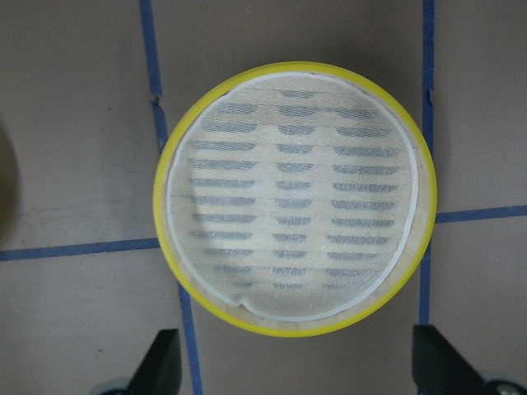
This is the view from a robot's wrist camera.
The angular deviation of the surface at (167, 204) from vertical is 32°.
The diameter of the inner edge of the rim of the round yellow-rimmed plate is 21.4 cm.
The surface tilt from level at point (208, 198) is 3°.
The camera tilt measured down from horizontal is 77°.
